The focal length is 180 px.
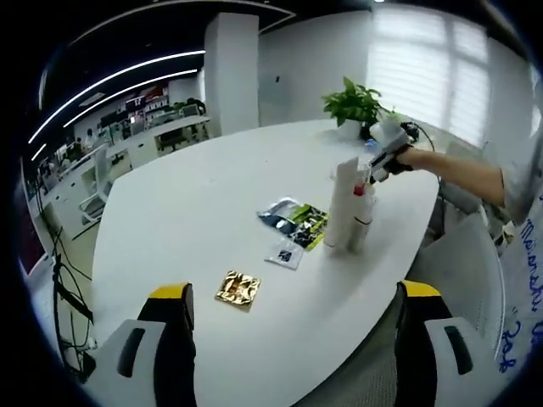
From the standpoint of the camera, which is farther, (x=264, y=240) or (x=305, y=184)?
(x=305, y=184)

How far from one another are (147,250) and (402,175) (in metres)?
0.884

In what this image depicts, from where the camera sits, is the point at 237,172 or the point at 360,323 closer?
the point at 360,323

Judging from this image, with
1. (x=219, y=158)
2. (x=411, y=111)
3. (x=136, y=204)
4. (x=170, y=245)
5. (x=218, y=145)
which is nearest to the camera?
(x=170, y=245)

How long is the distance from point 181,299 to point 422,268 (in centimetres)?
39.8

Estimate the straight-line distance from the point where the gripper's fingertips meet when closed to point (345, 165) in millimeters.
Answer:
165

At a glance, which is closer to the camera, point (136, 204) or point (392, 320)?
point (392, 320)

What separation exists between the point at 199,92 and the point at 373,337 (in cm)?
671.1

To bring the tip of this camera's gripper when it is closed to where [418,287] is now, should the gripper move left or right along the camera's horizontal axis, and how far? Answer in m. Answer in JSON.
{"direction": "right", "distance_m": 0.081}

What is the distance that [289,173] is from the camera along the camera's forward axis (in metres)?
0.602

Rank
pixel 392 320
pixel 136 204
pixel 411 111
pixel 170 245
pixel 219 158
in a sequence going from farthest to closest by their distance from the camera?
1. pixel 411 111
2. pixel 219 158
3. pixel 136 204
4. pixel 170 245
5. pixel 392 320

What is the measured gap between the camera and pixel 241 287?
276mm

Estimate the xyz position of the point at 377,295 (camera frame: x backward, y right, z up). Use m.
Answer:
(-0.256, 0.153, -0.150)

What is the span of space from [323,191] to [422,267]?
338mm

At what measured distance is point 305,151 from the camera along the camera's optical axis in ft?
2.560

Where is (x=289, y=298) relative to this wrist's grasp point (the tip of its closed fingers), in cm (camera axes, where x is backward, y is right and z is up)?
(-13.9, 0.3, -9.5)

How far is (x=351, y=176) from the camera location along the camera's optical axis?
9.65 inches

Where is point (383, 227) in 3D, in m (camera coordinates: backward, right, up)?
(-0.389, 0.227, -0.047)

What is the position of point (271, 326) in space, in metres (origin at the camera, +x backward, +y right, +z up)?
(-0.224, -0.026, -0.175)

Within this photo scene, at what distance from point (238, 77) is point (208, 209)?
8.874 feet

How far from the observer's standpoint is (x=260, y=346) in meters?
0.197

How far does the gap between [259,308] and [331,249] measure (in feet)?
0.582

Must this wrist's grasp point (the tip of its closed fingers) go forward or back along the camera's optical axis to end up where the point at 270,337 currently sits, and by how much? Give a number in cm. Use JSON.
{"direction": "forward", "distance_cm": 8.6}

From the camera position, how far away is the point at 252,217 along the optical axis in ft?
1.377

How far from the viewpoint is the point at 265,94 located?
3024 millimetres

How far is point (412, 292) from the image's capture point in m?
0.078

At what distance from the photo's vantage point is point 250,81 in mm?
2327
